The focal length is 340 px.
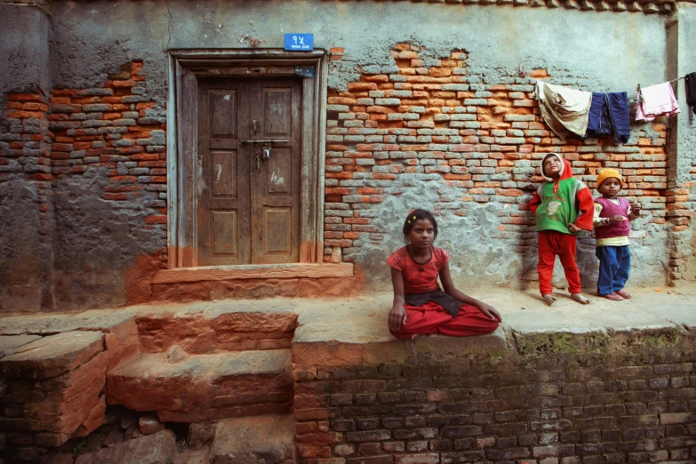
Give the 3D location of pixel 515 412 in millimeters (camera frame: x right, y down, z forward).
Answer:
(1227, 1322, 2502)

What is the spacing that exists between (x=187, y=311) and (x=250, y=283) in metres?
0.64

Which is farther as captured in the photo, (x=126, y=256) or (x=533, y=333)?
(x=126, y=256)

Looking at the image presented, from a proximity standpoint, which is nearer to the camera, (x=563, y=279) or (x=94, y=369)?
(x=94, y=369)

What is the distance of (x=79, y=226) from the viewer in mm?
3484

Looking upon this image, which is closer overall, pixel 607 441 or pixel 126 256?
pixel 607 441

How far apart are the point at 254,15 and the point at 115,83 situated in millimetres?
1595

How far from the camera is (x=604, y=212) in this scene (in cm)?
356

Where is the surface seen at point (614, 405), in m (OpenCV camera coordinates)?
(2.01, 1.31, 2.57)

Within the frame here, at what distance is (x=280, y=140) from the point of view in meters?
3.78

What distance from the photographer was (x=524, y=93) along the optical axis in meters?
3.73

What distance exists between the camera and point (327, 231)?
363cm

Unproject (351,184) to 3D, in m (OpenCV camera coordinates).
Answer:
(0.04, -0.51, 3.62)

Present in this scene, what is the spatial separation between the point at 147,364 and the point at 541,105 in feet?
15.4

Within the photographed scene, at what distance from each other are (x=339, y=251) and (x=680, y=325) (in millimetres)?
2911

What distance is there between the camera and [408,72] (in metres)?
3.64

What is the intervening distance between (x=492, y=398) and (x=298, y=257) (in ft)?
7.58

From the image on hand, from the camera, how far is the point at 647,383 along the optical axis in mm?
2604

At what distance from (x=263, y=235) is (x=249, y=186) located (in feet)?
1.87

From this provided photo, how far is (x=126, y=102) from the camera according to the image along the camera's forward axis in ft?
11.5

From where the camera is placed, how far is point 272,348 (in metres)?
3.25
